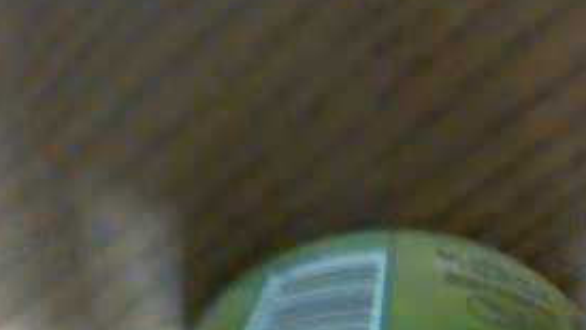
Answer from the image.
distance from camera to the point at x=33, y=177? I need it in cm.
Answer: 10.5 centimetres
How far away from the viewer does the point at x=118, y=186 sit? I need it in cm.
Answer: 10.3 centimetres
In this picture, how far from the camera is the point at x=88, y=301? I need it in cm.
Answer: 11.0 centimetres
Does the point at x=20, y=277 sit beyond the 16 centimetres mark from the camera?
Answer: no
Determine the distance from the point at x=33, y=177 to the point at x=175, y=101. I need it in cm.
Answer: 2.4 centimetres
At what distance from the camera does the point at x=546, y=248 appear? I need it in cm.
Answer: 9.3 centimetres
